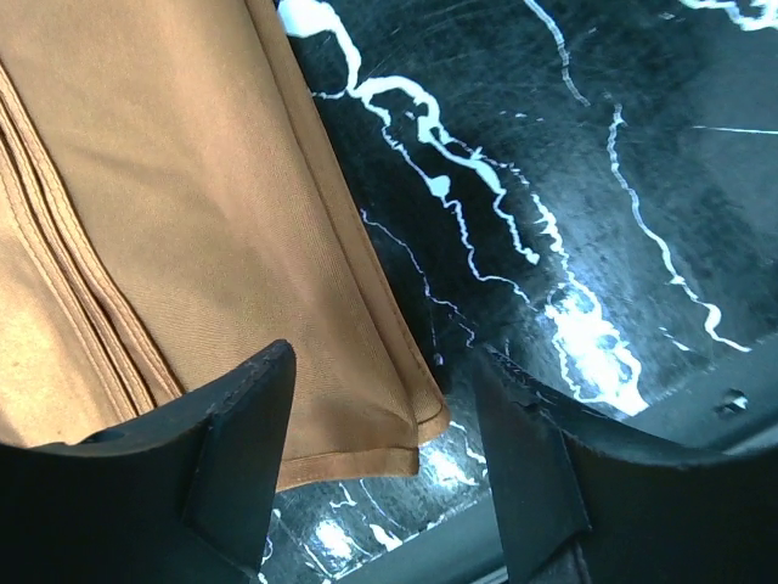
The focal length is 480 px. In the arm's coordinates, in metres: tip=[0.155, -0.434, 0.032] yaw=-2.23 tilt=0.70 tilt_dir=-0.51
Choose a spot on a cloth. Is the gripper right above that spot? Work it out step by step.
Cloth: pixel (182, 231)
Where the gripper would land: (387, 351)
Error right in the picture ≈ -0.073 m
Error up in the picture ≈ 0.037 m
Picture right, in the arm's axes = (cos(yaw), sin(yaw)) = (cos(-2.23), sin(-2.23)) = (-0.612, -0.790)
Picture up, in the arm's axes = (-sin(yaw), cos(yaw)) = (0.790, -0.612)
Move = error right × picture right + error up × picture up = -0.073 × (-0.612, -0.790) + 0.037 × (0.790, -0.612) = (0.074, 0.035) m
Goal = tip + move = (0.155, -0.434) + (0.074, 0.035) = (0.229, -0.399) m
Distance to move = √(0.074² + 0.035²) = 0.082 m
Lined up (within 0.02 m)? 0.082 ≥ 0.02, so no
